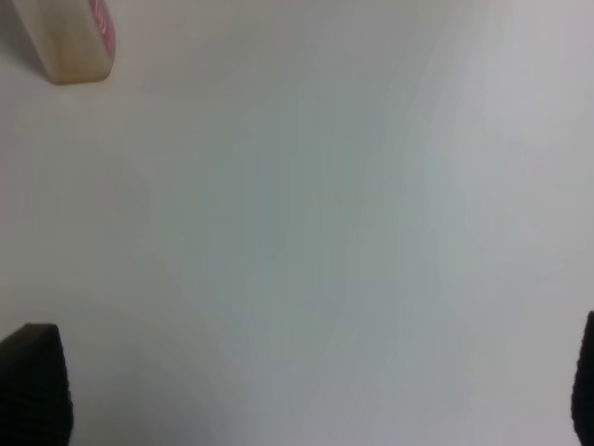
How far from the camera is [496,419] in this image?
319 millimetres

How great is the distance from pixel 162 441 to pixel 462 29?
306 millimetres

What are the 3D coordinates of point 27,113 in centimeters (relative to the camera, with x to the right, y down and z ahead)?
(-16.0, -6.5, 41.4)

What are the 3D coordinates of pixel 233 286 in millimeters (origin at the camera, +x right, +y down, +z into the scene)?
(-33, 33, 356)

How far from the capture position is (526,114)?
40.7cm

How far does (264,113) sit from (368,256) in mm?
113

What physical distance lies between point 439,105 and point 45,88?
240 mm

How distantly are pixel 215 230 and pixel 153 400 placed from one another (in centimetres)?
9.5

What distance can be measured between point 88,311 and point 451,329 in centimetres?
18.2

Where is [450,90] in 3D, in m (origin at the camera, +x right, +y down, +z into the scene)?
(0.093, -0.080, 0.417)

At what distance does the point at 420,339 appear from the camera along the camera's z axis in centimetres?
33.9

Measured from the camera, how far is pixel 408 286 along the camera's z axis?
35.4cm

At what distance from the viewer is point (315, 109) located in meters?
0.413

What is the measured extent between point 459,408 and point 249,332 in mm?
106

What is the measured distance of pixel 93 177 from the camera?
0.391 meters

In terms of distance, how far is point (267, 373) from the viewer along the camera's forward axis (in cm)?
33.2

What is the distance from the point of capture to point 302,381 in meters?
0.330

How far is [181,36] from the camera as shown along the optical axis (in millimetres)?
444
